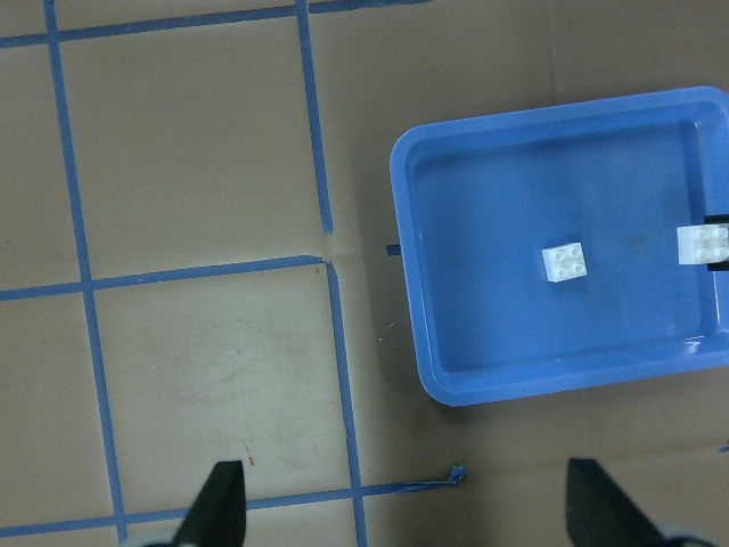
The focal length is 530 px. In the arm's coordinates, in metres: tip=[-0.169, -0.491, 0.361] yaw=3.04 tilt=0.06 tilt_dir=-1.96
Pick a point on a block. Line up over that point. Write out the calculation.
Block: pixel (565, 259)
Where the gripper would land: (374, 314)
Offset right in the image ≈ 0.181 m
Offset up in the image ≈ 0.054 m
Image right, in the arm's axes = (cos(yaw), sin(yaw)) = (cos(3.04), sin(3.04)) = (-0.995, 0.101)
Image up, in the arm's axes = (-sin(yaw), cos(yaw)) = (-0.101, -0.995)
Move = offset right · image right + offset up · image up = 0.181 · (-0.995, 0.101) + 0.054 · (-0.101, -0.995) = (-0.186, -0.035) m
Target = tip + move = (-0.169, -0.491) + (-0.186, -0.035) = (-0.355, -0.526) m
Length of the move = √((-0.186)² + (-0.035)²) = 0.189 m
Lined up before moving (within 0.02 m)? 0.189 ≥ 0.02, so no
